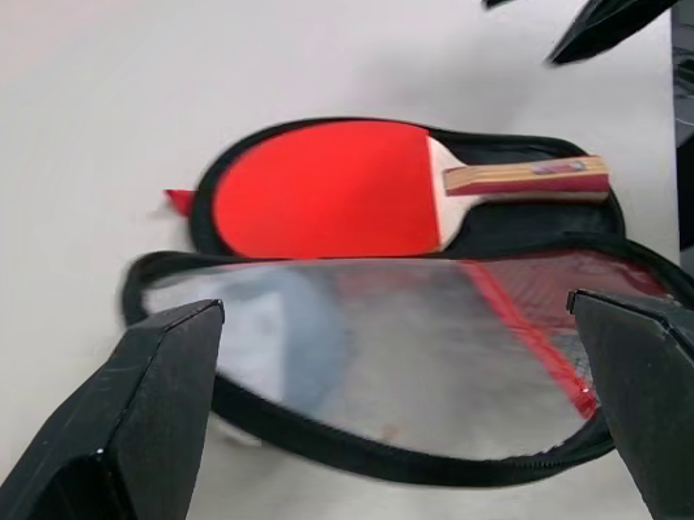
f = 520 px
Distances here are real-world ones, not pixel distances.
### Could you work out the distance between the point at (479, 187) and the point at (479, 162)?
Approx. 4.2 cm.

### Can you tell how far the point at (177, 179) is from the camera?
Approx. 33.8 cm.

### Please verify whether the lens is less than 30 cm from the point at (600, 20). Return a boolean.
True

